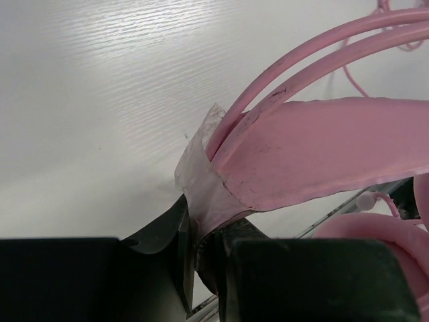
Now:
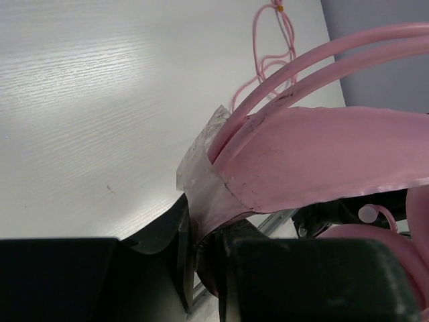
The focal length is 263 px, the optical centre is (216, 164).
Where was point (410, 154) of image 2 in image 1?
moved
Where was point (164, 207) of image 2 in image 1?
hidden
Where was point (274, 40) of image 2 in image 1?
out of view
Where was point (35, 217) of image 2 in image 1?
[108, 161]
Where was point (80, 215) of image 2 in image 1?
[154, 164]
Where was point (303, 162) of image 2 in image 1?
moved
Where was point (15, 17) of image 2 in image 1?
out of view
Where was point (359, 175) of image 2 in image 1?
moved
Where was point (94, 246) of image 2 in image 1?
on the gripper
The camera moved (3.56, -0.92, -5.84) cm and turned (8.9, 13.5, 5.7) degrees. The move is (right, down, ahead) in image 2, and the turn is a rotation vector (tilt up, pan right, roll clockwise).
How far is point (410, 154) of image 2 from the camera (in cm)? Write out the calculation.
Match in image 1: it moved, so can't triangulate
Estimated depth ≈ 8.8 cm
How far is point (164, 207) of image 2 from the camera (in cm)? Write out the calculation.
Match in image 1: hidden, so can't triangulate
Estimated depth ≈ 36.2 cm
